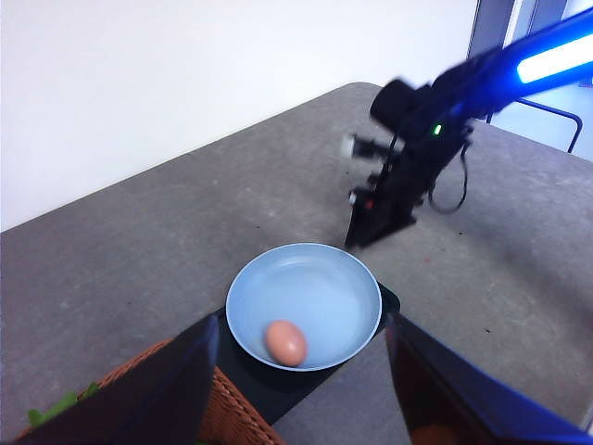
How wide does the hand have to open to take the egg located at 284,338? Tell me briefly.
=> Probably around 46 mm.
